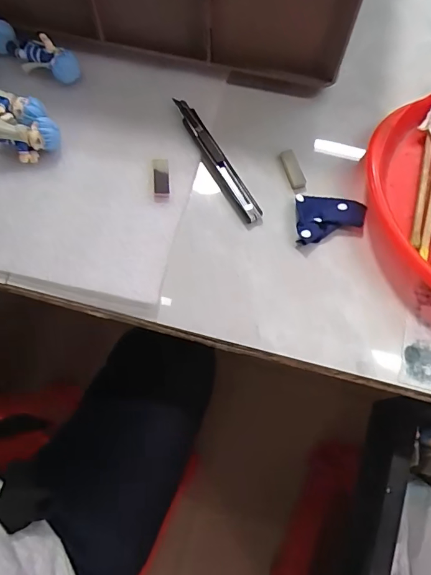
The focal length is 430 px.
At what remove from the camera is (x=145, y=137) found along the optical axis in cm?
40.4

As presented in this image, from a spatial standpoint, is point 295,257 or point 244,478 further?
point 244,478

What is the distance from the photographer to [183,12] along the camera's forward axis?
1.226 ft

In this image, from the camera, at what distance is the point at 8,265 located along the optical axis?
1.145 ft

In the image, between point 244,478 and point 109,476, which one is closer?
point 109,476

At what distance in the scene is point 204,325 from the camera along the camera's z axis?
33.7 centimetres

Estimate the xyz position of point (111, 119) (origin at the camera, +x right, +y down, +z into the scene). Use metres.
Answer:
(-0.100, -0.162, 0.413)

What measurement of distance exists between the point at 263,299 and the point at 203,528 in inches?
34.00

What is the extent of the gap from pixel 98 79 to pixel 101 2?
0.07 m

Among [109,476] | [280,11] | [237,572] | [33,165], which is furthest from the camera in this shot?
[237,572]

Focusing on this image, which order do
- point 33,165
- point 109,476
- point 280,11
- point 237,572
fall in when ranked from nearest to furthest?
point 280,11 → point 33,165 → point 109,476 → point 237,572

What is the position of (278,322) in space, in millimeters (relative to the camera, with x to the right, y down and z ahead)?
(50, 27, 340)

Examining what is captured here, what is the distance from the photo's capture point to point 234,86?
422mm

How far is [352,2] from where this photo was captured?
320 mm

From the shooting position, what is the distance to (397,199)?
1.213ft

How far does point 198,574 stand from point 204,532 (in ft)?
0.27

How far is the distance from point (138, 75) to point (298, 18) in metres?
0.17

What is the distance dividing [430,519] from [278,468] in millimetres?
601

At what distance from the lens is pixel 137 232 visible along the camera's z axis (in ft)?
1.19

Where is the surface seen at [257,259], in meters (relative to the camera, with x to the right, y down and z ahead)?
(0.035, -0.023, 0.358)

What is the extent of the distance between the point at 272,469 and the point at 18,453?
2.268 ft

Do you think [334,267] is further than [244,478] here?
No

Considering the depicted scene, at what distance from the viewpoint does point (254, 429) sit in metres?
1.08
